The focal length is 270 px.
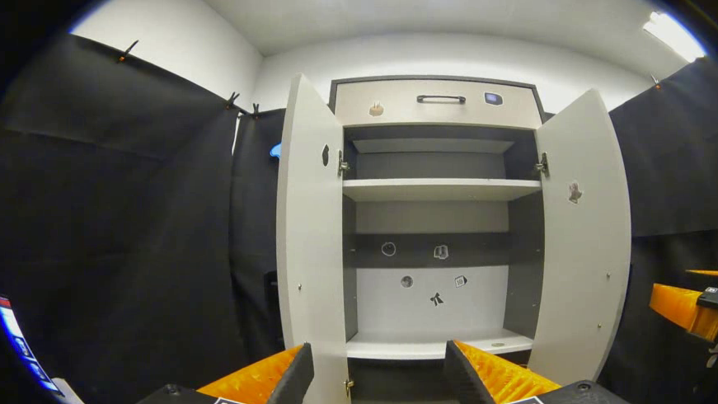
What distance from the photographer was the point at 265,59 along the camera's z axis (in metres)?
1.657

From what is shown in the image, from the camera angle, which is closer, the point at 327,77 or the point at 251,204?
the point at 251,204

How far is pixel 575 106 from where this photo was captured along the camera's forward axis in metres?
0.311

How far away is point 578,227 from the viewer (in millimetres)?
336

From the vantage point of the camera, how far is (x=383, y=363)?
52.6 centimetres

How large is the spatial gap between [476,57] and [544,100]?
55.8 cm

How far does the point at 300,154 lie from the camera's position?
13.81 inches

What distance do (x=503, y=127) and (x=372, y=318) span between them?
0.710m

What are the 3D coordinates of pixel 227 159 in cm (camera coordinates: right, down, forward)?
(-53.6, -20.9, 97.7)

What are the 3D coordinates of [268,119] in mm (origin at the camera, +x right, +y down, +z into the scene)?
(-418, -434, 1113)

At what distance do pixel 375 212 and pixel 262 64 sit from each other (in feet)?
5.541

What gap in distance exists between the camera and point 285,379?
92 millimetres

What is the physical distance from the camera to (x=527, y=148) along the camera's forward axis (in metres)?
0.537

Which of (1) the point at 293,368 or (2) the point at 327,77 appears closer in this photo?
(1) the point at 293,368

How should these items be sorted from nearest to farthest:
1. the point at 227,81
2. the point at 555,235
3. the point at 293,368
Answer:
the point at 293,368
the point at 555,235
the point at 227,81

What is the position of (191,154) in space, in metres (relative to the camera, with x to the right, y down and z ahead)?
(-0.599, -0.210, 0.797)

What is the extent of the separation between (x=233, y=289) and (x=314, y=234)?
30.17 inches

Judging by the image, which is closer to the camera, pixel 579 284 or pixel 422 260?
pixel 579 284

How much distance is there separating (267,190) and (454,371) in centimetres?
103.0

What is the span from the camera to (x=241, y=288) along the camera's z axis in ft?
3.042

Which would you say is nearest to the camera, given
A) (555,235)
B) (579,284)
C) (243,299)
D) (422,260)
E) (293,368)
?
(293,368)

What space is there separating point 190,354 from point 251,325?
321 mm

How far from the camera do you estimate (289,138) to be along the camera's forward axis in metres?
0.322
